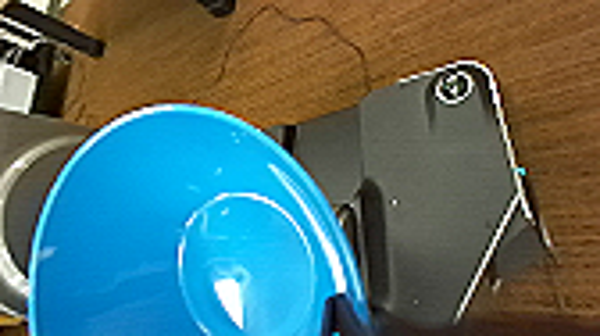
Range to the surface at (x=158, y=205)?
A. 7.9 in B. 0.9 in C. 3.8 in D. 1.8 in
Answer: A
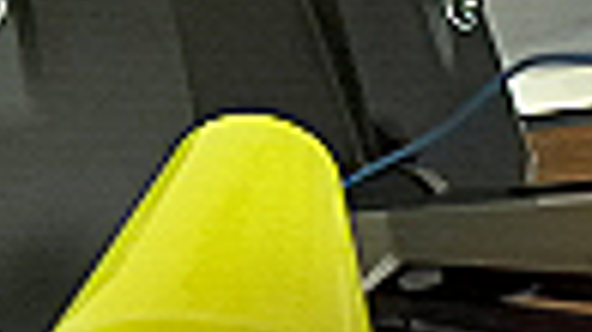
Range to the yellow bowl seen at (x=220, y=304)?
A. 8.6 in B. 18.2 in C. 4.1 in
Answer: C
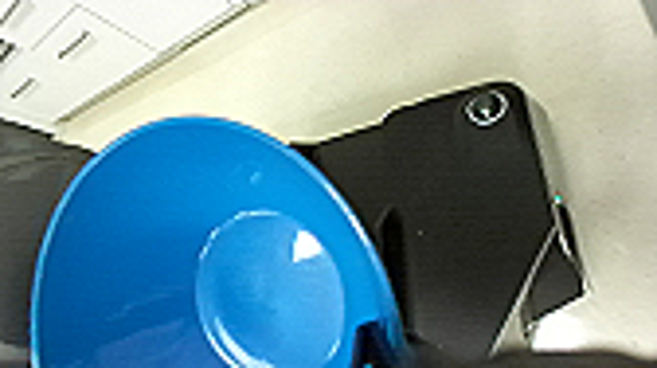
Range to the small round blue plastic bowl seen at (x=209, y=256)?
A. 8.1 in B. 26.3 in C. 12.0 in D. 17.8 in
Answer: A
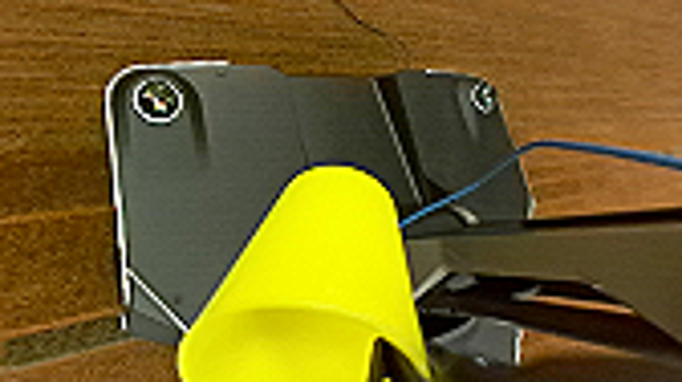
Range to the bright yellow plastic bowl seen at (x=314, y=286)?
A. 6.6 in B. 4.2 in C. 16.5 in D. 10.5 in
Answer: B
